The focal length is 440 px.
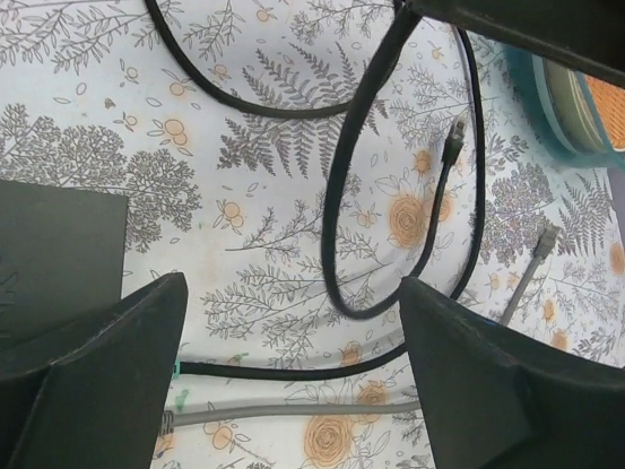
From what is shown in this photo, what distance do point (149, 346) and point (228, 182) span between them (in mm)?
174

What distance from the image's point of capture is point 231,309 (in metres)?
0.268

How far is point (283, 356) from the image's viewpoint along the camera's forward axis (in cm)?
28.4

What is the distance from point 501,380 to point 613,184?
0.649 meters

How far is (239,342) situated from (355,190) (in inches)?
5.53

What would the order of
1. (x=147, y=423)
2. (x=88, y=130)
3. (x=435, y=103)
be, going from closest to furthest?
1. (x=147, y=423)
2. (x=88, y=130)
3. (x=435, y=103)

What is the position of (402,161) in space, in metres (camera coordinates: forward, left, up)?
(0.364, -0.073, 0.060)

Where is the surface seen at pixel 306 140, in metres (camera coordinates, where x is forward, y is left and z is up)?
(0.312, 0.004, 0.066)

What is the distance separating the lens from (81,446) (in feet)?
0.253

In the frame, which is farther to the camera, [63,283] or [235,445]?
[235,445]

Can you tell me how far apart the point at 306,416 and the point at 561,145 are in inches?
14.94

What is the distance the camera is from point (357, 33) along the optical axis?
351 mm

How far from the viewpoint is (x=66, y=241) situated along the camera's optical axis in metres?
0.199

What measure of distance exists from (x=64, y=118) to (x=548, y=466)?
0.249 m

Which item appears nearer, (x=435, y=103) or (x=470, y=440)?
(x=470, y=440)

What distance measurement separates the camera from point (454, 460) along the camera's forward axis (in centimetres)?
10.0

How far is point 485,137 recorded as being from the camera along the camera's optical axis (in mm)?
430

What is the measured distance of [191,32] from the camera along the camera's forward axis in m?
0.272

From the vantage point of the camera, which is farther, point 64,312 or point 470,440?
point 64,312

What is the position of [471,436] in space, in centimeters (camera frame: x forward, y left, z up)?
(9.0, -3.2, -4.1)

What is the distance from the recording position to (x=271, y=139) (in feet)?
0.972

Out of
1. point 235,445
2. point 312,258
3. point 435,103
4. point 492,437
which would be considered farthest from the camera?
point 435,103
